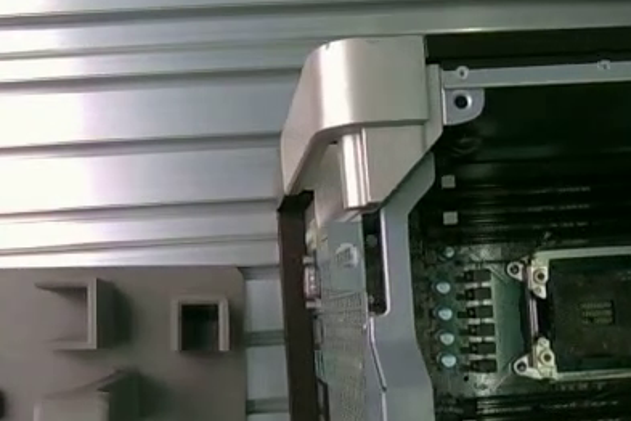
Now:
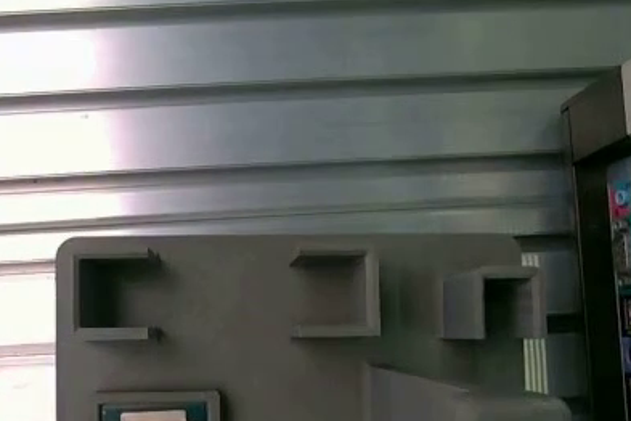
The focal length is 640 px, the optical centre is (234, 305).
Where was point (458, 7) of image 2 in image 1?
[200, 81]
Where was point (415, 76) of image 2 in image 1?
[162, 138]
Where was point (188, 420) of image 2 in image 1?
out of view
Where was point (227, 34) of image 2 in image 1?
[11, 106]
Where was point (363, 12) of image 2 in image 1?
[121, 86]
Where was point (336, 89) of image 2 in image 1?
[98, 149]
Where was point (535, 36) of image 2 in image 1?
[261, 104]
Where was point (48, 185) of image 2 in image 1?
out of view
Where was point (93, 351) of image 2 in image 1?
out of view
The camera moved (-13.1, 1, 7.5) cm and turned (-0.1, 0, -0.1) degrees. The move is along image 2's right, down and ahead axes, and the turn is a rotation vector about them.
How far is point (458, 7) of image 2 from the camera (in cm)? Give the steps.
Match in image 1: (200, 81)
Lens distortion: small
With the camera's turn undone = (200, 81) rotated by (0.1, 0, 0.1) degrees = (200, 80)
Disparity in x = 200 - 458 = -258 px
Pixels from centre = 200 - 234 = -34 px
Depth = (focal length * move right - pixels from centre * move ahead) / disparity = (640 * (-13.1) - (-34) * 7.5) / (-258) = (-8384 - (-255)) / (-258) = -8129 / (-258) = 31.5 cm
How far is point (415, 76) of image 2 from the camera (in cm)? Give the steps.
Match in image 1: (162, 138)
Lens distortion: small
With the camera's turn undone = (162, 138) rotated by (0.1, 0, 0.1) degrees = (162, 137)
Disparity in x = 162 - 415 = -253 px
Pixels from centre = 162 - 234 = -72 px
Depth = (focal length * move right - pixels from centre * move ahead) / disparity = (640 * (-13.1) - (-72) * 7.5) / (-253) = (-8384 - (-540)) / (-253) = -7844 / (-253) = 31.0 cm
